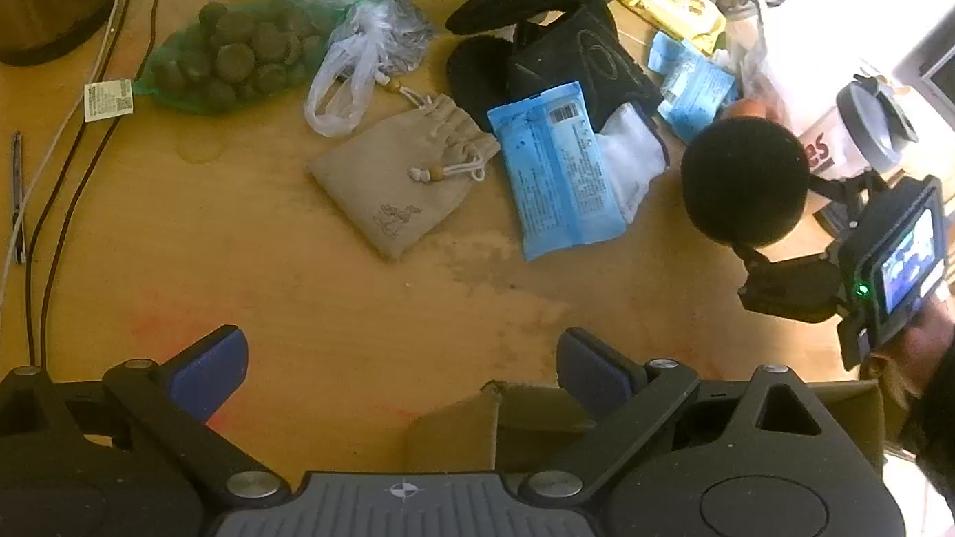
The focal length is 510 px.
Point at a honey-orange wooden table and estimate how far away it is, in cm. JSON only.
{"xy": [270, 253], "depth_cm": 35.4}
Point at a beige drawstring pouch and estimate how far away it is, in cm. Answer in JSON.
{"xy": [401, 176], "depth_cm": 38.7}
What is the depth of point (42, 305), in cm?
29.9
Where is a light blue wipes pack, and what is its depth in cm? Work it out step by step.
Location: (558, 161)
Endpoints: (511, 186), (601, 157)
Size in the image = sqrt((601 - 511)^2 + (186 - 157)^2) = 95 px
Real size ≈ 7.5 cm
Depth = focal length * real size / size in the image = 510 * 7.5 / 95 = 40.3 cm
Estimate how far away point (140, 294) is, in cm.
32.2
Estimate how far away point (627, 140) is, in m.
0.39
